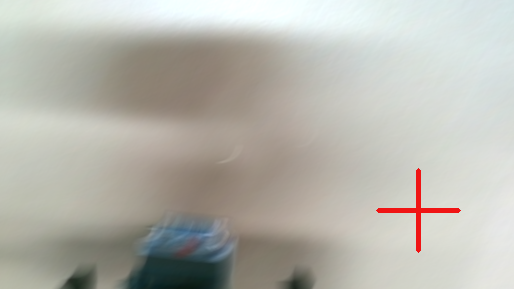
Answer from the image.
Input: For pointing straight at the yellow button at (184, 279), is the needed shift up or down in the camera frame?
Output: up
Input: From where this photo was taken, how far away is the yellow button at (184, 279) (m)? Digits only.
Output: 0.131
